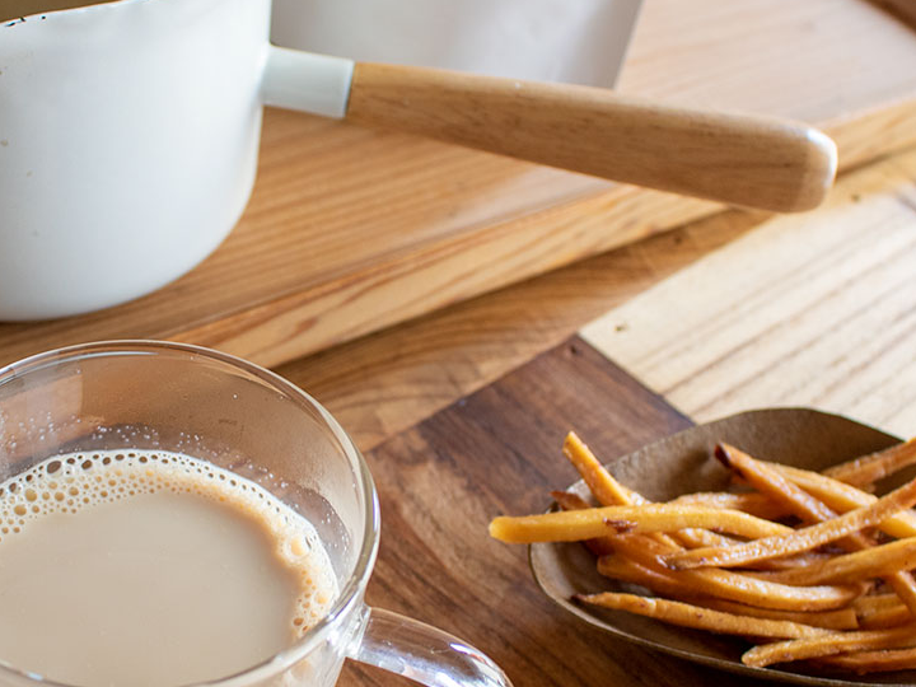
1. Determine the physical width of the natural wood handle at (604,136). Use centimeters. Round it. Answer in JSON.
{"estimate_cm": 2}
2. Need the natural wood handle at (604,136)'s length. Use centimeters. Round it. Answer in JSON.
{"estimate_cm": 12}
3. how long the candied sweet potato stick at (625,522) in real life
Use centimeters. Round it. Answer in JSON.
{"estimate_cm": 6}
